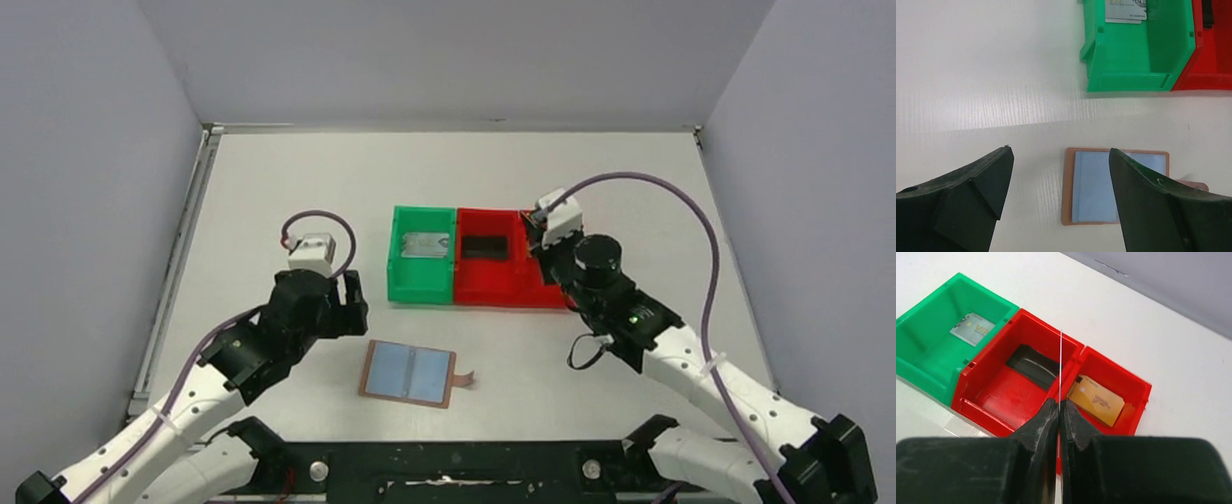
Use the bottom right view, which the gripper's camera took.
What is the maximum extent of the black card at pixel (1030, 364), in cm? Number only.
8.5
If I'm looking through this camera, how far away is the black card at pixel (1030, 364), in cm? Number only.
36.5
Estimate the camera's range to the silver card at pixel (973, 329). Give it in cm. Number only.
37.1
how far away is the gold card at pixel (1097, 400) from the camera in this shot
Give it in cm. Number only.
34.5
